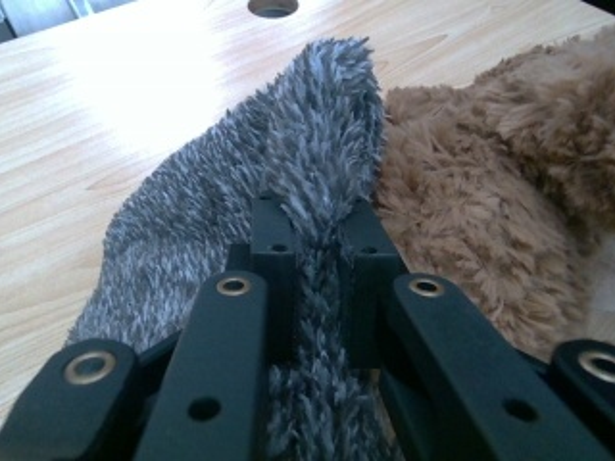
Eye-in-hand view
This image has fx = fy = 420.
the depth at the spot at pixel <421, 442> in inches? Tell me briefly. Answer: The z-distance from the camera to the spot at pixel <421, 442> is 2.6 inches.
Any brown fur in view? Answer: yep
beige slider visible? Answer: nope
